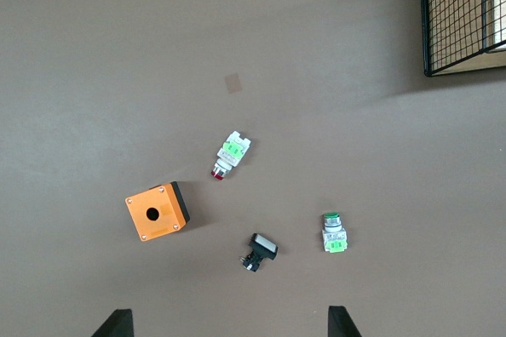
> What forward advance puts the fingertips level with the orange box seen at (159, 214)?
approximately 15 inches
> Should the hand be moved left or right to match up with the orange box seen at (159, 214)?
left
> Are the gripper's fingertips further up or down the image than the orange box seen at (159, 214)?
down
